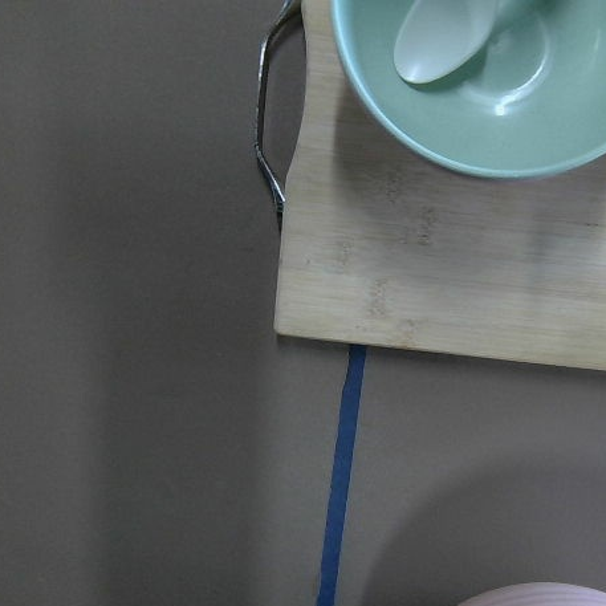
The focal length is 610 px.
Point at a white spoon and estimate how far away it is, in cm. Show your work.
Position in the image: (443, 32)
Opposite edges: (395, 41), (485, 41)
Size in the image = 485 - 395 = 90 px
Actual size ≈ 3.9 cm
Depth = focal length × actual size / size in the image = 610 × 3.9 / 90 = 26.4 cm
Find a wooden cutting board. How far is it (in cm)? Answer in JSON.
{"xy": [407, 252], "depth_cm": 30.8}
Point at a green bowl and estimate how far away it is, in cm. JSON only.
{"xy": [569, 73], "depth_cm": 26.9}
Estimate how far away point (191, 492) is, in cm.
33.3
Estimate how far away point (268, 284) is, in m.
0.32
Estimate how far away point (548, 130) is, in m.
0.26
